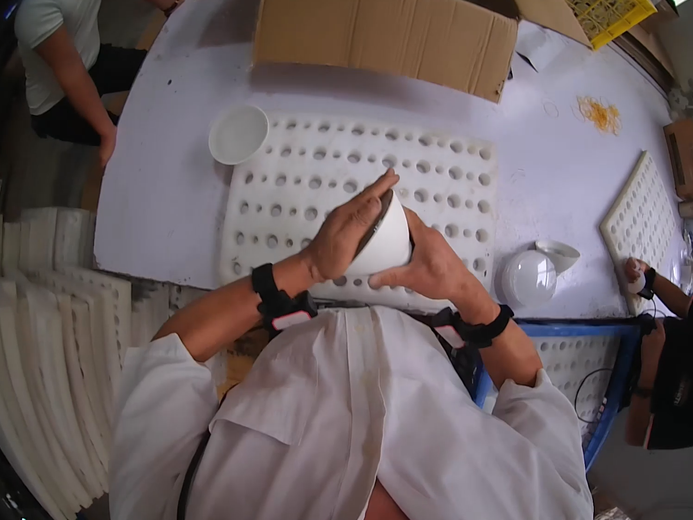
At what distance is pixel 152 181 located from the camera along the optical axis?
55.3 cm

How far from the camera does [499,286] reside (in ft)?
1.86

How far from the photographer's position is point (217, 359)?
1.15 m

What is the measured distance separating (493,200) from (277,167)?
17.84 inches

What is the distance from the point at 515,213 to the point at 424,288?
1.390 ft

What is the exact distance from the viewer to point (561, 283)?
568 mm

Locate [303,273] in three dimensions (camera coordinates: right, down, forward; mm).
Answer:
(-45, 14, 295)

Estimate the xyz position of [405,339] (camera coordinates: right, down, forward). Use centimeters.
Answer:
(7.1, 9.7, 33.3)

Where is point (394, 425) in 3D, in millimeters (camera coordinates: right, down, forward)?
(36, 130, 194)

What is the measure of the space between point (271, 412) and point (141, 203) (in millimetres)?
630

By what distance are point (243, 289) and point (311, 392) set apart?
133 millimetres

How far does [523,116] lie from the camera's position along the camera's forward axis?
56.3 cm

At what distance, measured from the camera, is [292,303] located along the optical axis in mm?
347

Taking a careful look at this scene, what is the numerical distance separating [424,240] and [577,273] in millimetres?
588

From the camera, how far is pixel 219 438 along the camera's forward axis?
0.17 meters

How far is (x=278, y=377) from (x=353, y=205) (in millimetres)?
193

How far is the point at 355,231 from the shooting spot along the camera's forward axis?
0.28 m

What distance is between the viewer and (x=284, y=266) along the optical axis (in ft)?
0.97
